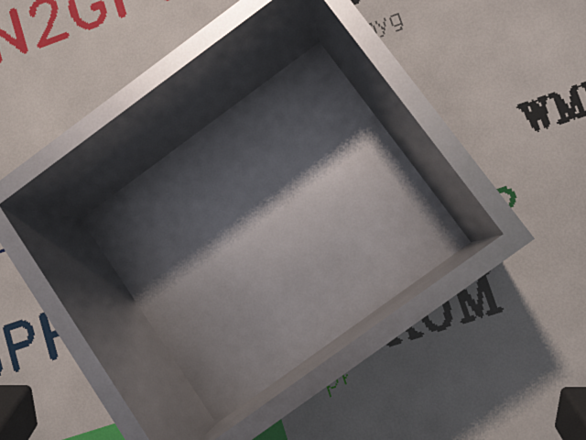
- What distance is the surface at 558,298 from the camera at, in m? Return JSON.
- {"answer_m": 0.236}
- Could you estimate how far the bin at 248,222 is from the camera, in m? Return JSON.
- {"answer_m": 0.250}
- Compare the depth of the surface at 568,377 and the surface at 453,170. Which is farther? Return JSON.
- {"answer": "surface at 568,377"}
